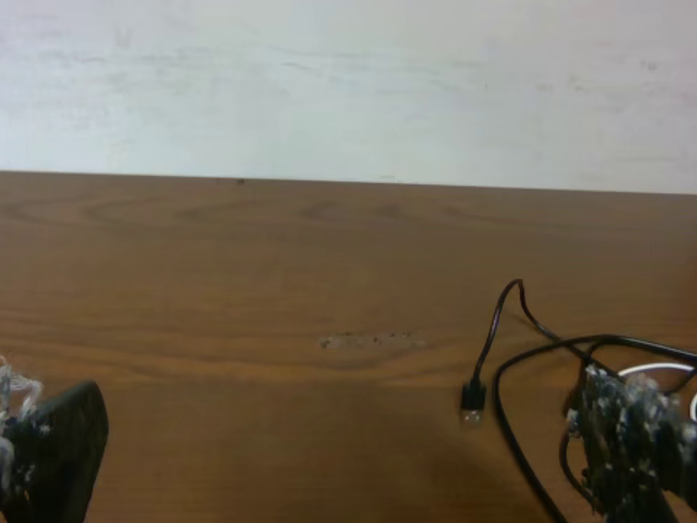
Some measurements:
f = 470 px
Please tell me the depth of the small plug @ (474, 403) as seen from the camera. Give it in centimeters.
31.8 centimeters
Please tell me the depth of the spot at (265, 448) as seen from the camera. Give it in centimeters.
27.9 centimeters
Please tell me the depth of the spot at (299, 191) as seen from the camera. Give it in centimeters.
58.6 centimeters
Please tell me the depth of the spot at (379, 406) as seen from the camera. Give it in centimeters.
31.3 centimeters
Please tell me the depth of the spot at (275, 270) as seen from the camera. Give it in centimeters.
43.7 centimeters
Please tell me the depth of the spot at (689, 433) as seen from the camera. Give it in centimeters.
7.4 centimeters
